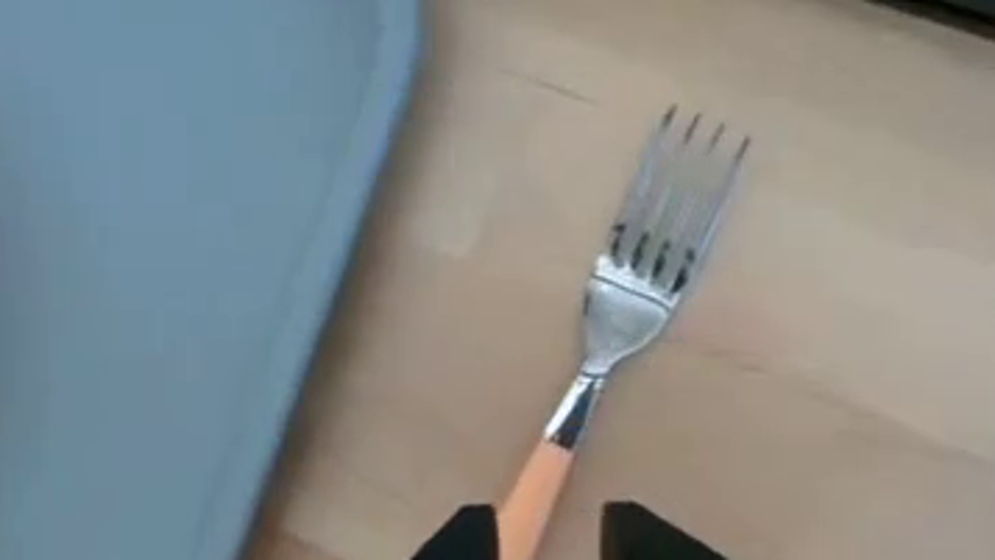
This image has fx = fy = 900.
Prompt: To drag the fork at (664, 227) away from the centre of the photo, which way should it be pulled, left or right?
Response: right

Prompt: Suppose the image is mirrored top-to-bottom; is the tan-orange handle at (522, 516) then positioned lower in it than the fork at (664, 227)?
Response: no

